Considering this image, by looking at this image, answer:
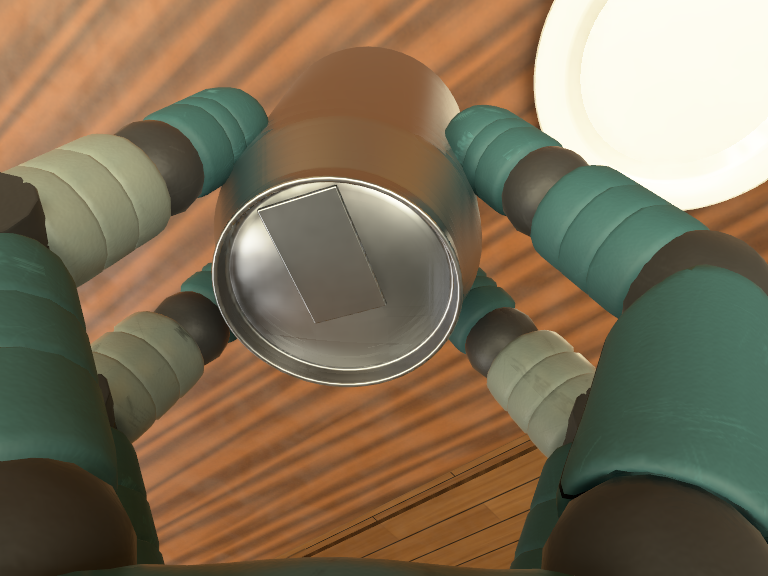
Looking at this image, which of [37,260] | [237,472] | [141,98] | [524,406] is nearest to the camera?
[37,260]

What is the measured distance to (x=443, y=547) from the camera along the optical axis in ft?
7.770

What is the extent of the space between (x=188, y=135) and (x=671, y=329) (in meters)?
0.077

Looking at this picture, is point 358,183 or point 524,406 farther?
point 524,406

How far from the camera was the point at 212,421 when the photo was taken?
2.266 feet

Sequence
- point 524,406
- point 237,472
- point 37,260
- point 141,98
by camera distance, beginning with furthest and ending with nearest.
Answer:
point 237,472
point 141,98
point 524,406
point 37,260

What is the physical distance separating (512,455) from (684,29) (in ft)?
6.027

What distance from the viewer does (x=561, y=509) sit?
57mm

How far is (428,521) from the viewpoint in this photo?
7.528 ft

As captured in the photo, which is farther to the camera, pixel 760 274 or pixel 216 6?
pixel 216 6

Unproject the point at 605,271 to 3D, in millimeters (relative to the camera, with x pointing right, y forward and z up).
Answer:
(32, 83, 2)

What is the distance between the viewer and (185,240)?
568 mm

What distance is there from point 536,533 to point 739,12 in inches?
18.75

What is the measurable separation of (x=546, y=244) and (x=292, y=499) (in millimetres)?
729

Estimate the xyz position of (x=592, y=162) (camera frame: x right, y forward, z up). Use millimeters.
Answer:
(172, 478, 104)

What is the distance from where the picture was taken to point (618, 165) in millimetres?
481

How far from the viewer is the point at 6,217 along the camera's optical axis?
69mm

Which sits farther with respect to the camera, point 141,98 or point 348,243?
point 141,98

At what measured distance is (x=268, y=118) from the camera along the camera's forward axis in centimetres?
11.9

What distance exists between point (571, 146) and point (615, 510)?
466 mm

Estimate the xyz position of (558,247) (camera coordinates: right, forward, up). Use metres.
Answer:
(0.027, 0.090, 0.006)

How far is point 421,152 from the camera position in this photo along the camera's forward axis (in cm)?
9.8

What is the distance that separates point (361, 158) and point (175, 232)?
514mm
